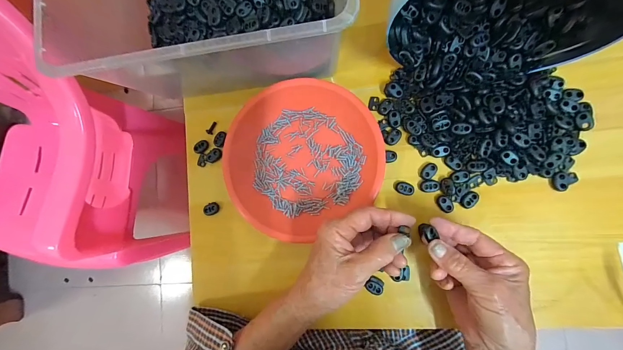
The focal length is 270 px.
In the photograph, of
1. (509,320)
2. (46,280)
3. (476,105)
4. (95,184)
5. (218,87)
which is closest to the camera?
(509,320)

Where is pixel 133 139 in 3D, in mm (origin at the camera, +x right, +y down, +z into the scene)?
(-396, -79, 598)

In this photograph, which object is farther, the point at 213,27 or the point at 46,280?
the point at 46,280

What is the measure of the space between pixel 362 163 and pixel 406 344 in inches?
9.63

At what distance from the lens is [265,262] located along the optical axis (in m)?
0.364

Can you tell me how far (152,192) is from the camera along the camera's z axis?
0.868 meters

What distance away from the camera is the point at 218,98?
364 mm

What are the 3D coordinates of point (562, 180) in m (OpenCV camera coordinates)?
(0.280, 0.006, 0.301)

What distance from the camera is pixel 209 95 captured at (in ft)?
1.192

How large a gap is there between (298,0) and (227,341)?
382 mm

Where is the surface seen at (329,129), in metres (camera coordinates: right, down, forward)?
(0.022, -0.058, 0.345)

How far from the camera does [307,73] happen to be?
12.83 inches

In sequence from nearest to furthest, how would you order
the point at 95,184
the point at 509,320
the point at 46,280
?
1. the point at 509,320
2. the point at 95,184
3. the point at 46,280

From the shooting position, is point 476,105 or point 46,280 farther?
point 46,280

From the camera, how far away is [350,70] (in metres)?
0.367

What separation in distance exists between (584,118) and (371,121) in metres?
0.230

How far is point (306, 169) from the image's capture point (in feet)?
1.139

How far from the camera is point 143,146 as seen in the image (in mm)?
658

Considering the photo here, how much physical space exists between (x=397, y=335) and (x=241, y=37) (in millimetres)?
391

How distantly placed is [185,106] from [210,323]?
10.96 inches

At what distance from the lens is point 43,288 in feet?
2.914

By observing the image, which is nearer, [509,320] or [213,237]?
[509,320]

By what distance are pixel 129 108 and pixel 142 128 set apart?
0.225ft
